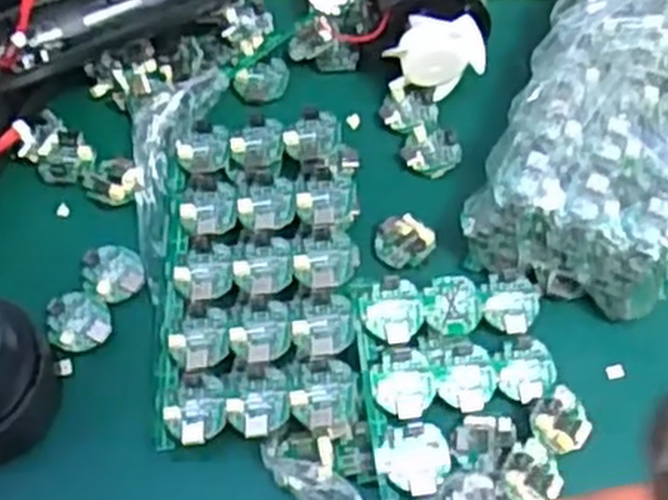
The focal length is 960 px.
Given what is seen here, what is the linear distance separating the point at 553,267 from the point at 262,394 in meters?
0.120

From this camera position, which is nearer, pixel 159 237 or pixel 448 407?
pixel 448 407

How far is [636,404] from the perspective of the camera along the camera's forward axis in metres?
0.356

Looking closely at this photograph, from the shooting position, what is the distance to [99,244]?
0.398m

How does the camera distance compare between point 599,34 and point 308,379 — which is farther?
point 599,34

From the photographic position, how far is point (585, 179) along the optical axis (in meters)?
0.355

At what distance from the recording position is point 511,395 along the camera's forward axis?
35.4 centimetres

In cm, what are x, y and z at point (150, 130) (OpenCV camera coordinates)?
(-7.7, -5.0, 40.5)

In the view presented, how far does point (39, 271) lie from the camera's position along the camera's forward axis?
393 mm

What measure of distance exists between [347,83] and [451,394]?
6.22 inches

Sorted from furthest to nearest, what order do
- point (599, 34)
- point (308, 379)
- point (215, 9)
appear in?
1. point (215, 9)
2. point (599, 34)
3. point (308, 379)

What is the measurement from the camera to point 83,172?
1.346 feet

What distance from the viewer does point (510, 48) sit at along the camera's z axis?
44.4 cm

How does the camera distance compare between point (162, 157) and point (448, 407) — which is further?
point (162, 157)

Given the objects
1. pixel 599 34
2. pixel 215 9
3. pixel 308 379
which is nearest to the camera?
pixel 308 379

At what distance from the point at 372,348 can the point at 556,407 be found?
0.070m

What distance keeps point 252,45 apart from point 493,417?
196mm

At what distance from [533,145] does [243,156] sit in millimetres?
121

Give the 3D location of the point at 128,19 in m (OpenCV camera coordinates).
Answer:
(-0.090, -0.101, 0.424)

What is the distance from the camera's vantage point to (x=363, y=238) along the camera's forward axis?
39.6cm

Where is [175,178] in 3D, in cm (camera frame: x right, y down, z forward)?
(-6.7, -3.0, 40.7)

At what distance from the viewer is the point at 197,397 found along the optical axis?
1.144ft

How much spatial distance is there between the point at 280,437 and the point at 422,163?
0.133 metres
